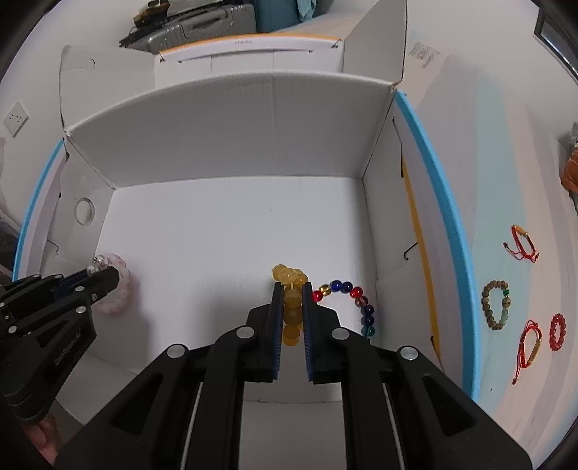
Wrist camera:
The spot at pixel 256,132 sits 17.6 centimeters from the camera.
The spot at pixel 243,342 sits 6.9 centimeters from the camera.
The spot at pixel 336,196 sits 22.2 centimeters from the camera.
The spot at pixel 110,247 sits 19.5 centimeters from the camera.
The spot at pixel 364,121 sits 16.2 centimeters from the camera.
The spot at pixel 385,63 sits 14.1 centimeters from the camera.
